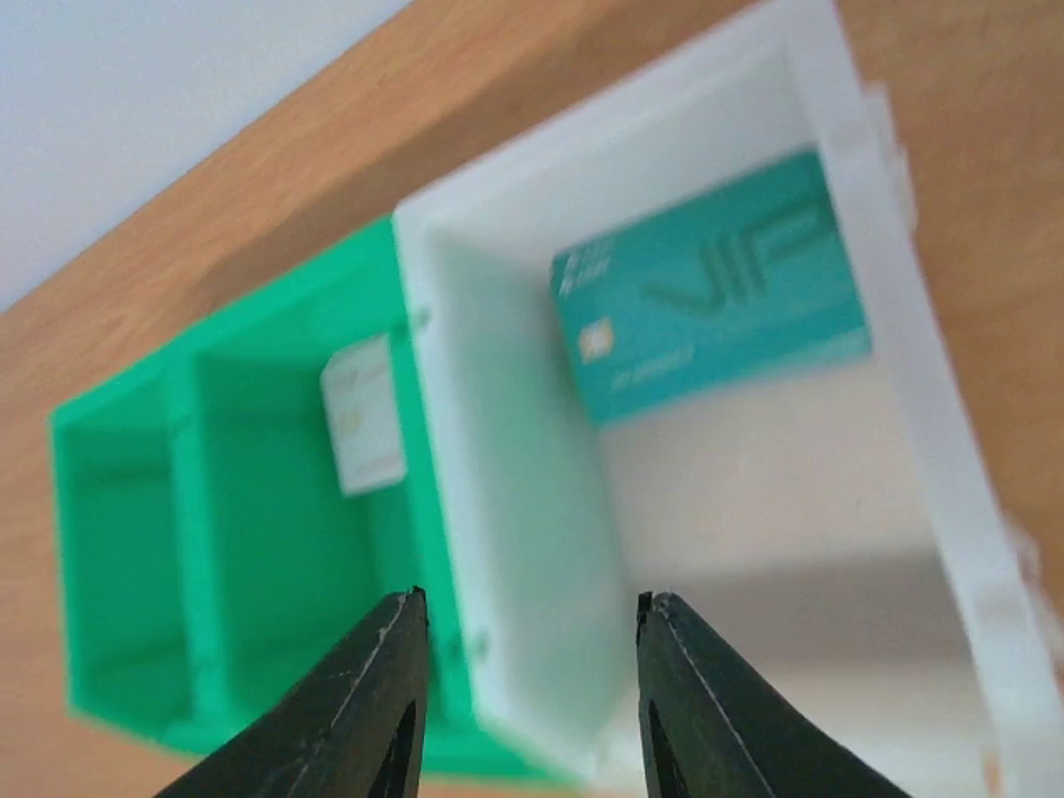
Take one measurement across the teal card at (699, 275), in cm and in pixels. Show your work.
Real span ≈ 5.4 cm
Edges: (679, 205), (730, 381)
Apparent span = √((730 - 679)² + (381 - 205)²) = 183 px
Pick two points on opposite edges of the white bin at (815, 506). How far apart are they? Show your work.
Real span ≈ 11.8 cm
Edges: (449, 533), (954, 385)
Apparent span = √((954 - 449)² + (533 - 385)²) = 526 px
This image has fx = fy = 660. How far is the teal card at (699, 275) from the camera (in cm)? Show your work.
Depth = focal length · real span / apparent span = 660 · 5.4 / 183 = 19.5 cm
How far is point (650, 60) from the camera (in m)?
0.23
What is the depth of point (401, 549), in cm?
28.3
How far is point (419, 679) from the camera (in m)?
0.09
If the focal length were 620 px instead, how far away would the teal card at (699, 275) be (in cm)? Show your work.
Depth = focal length · real span / apparent span = 620 · 5.4 / 183 = 18.3 cm
